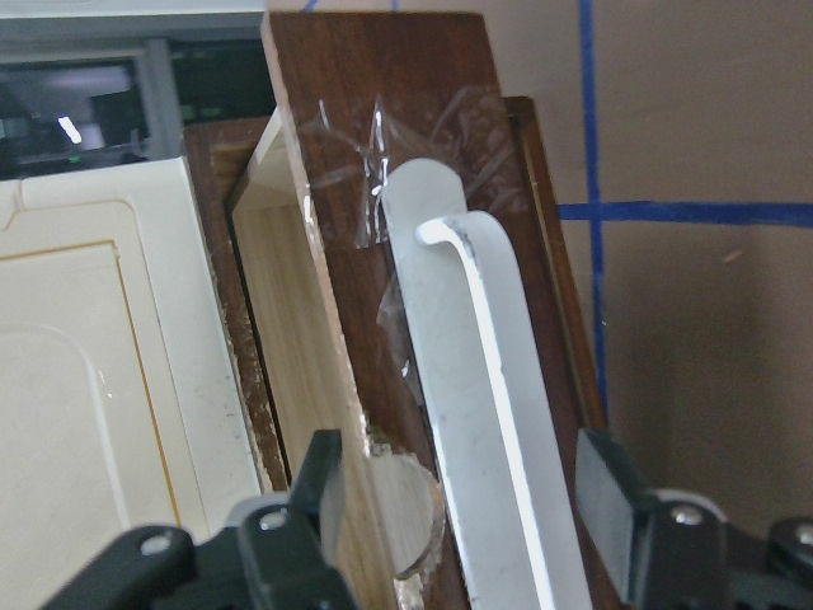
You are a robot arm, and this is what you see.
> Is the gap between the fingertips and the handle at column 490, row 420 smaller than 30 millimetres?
Yes.
